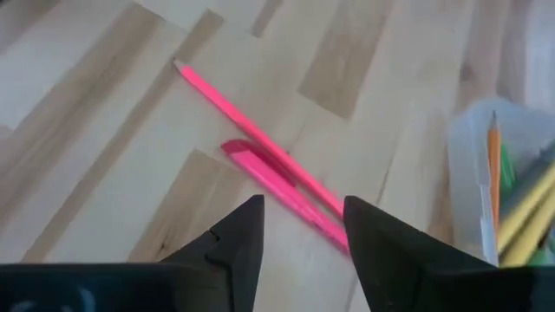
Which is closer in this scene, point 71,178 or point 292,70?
point 71,178

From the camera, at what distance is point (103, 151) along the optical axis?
0.163 meters

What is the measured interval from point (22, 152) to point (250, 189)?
0.127 m

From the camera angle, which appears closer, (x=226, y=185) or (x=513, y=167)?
(x=226, y=185)

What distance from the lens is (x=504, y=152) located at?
9.41 inches

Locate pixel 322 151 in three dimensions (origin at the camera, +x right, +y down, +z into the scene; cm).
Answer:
(3.2, -0.5, 20.3)

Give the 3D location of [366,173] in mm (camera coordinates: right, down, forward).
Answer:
(65, 11, 209)

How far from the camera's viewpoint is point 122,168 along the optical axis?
164mm

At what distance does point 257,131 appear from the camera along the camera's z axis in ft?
0.614

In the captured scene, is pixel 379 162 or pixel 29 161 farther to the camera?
pixel 379 162

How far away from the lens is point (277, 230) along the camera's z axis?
0.179m

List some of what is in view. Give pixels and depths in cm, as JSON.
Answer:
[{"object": "pink pens", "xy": [259, 165], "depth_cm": 17.7}, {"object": "supply box", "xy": [512, 187], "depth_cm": 22.7}]

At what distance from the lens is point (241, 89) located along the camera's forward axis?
19.9 centimetres

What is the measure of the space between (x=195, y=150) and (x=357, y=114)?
126 mm

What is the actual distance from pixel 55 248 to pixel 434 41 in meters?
0.337

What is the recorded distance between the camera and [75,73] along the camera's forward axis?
0.559ft

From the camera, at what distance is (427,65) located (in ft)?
0.849

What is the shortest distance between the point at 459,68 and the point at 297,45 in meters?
0.167
